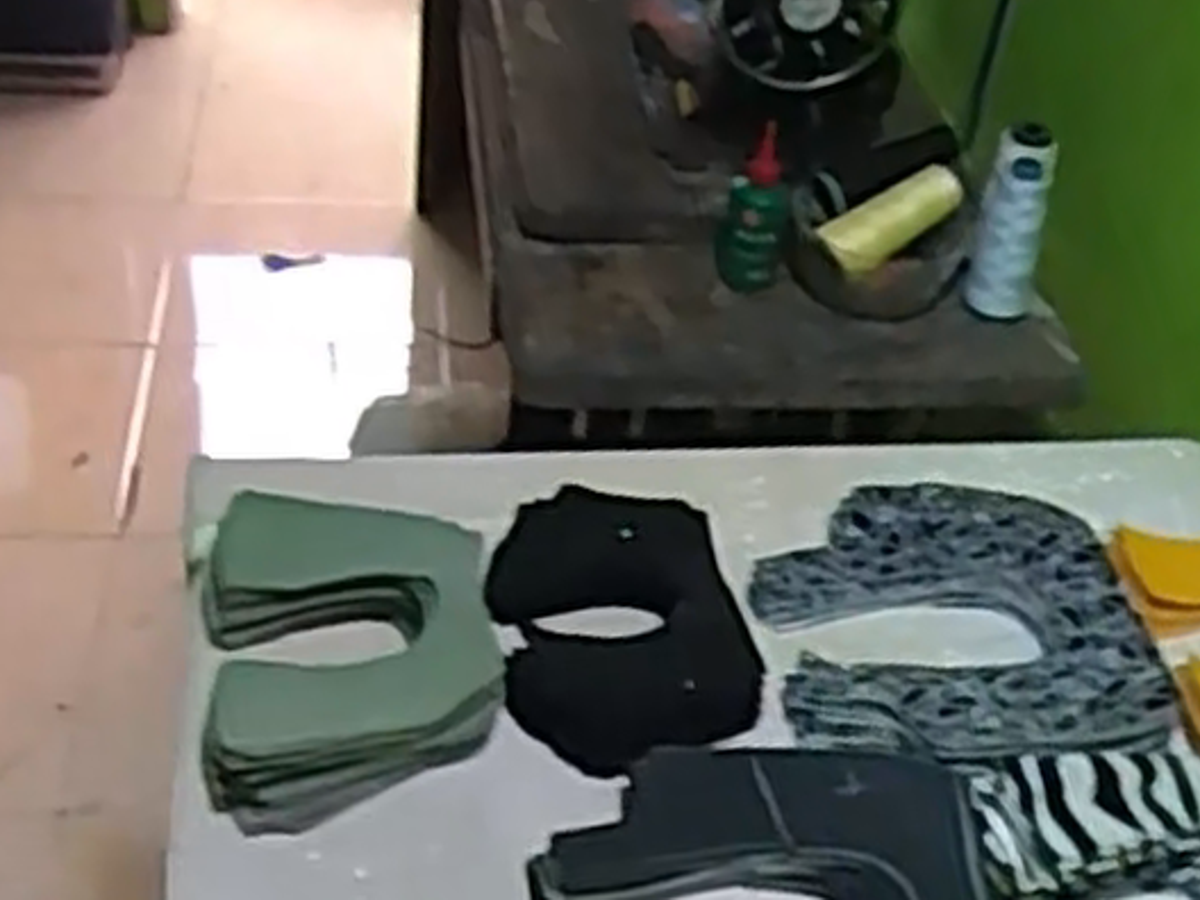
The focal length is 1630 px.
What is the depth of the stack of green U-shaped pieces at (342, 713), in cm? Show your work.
Endpoints: (293, 497), (293, 833)
Physical size ≈ 16.3 cm
Apparent size = 833 - 497 = 336 px
Distance from the camera = focal length × physical size / apparent size = 1630 × 16.3 / 336 = 79.1 cm
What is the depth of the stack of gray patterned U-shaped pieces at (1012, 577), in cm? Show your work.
Endpoints: (751, 614), (1125, 595)
Physical size ≈ 19.4 cm
Apparent size = √((1125 - 751)² + (614 - 595)²) = 374 px
Distance from the camera = focal length × physical size / apparent size = 1630 × 19.4 / 374 = 84.6 cm
